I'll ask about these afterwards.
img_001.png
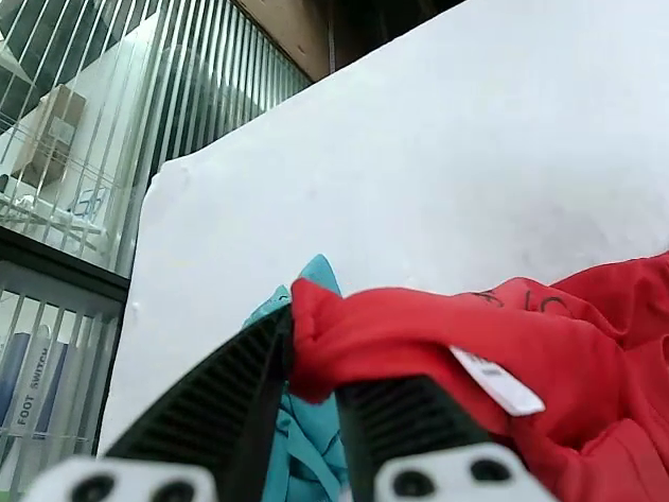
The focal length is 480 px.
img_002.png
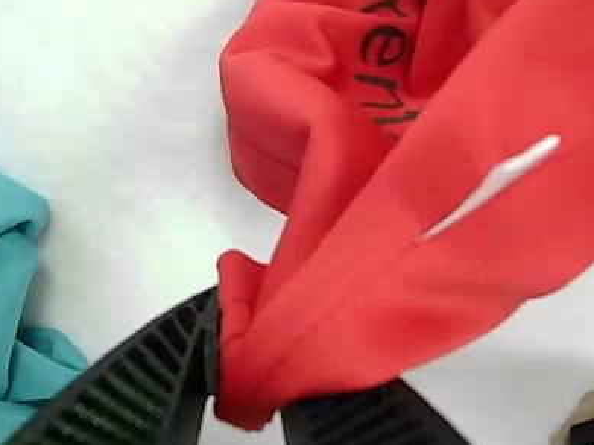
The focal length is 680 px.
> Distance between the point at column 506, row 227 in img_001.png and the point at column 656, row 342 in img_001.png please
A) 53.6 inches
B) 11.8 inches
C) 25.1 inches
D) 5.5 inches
D)
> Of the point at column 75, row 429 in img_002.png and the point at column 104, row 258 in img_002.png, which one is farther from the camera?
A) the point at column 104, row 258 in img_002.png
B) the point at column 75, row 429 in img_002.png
A)
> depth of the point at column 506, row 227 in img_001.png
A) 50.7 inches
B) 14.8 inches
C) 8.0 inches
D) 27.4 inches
B)
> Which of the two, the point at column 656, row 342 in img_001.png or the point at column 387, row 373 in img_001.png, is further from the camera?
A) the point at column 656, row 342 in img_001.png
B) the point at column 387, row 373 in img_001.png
A)
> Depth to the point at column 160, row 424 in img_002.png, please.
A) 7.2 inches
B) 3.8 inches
B)
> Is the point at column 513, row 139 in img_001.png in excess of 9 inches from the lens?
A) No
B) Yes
B)
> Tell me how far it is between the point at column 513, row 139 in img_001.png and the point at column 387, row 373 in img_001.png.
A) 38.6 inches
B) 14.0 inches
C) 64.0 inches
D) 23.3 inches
B)
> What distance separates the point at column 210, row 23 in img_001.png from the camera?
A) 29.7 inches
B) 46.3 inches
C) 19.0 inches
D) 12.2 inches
B)
